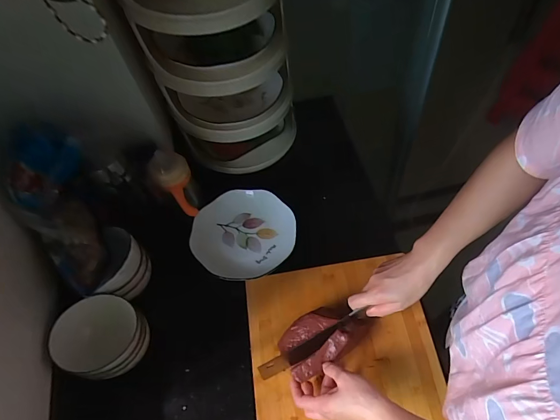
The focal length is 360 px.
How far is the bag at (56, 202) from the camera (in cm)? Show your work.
Opposite edges: (35, 124), (79, 295)
Physical span ~ 25.5 cm
Apparent span = sqrt((79 - 35)**2 + (295 - 124)**2) = 177 px
Depth = focal length * physical span / apparent span = 360 * 25.5 / 177 = 51.9 cm
